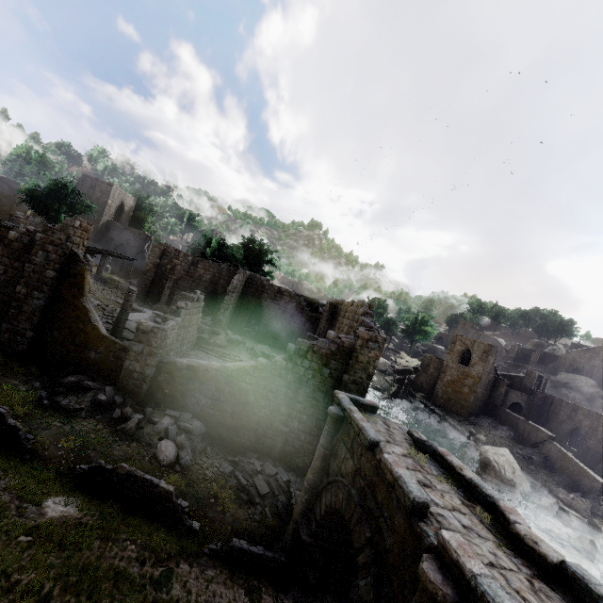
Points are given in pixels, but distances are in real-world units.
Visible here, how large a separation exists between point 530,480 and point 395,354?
45.4m

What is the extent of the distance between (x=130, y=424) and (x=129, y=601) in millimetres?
6517

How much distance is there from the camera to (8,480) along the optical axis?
790 centimetres

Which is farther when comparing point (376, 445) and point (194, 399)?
point (194, 399)

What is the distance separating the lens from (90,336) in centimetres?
1391

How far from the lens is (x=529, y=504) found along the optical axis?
27.8 metres

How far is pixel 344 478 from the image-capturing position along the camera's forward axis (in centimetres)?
796

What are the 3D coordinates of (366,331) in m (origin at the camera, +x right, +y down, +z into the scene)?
(3.02, 1.39, 14.11)

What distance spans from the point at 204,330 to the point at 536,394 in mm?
49886

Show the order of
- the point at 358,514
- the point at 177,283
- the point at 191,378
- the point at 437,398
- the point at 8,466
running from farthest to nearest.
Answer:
1. the point at 437,398
2. the point at 177,283
3. the point at 191,378
4. the point at 8,466
5. the point at 358,514

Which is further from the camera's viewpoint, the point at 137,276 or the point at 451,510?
the point at 137,276

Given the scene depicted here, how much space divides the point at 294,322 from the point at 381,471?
27779 millimetres

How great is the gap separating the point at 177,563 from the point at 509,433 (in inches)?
1731

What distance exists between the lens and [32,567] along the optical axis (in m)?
6.38

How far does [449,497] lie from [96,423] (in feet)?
40.7

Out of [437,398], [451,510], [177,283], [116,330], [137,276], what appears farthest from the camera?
[437,398]

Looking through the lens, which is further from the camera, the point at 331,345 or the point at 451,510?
the point at 331,345

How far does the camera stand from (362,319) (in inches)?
615

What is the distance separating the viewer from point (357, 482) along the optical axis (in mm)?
7238

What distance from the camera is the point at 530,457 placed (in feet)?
111

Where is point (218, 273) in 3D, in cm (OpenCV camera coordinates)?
(-932, -311, 3369)

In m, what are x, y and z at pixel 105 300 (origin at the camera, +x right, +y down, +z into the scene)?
(-17.38, -0.13, 26.67)

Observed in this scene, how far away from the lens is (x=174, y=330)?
14.7 metres
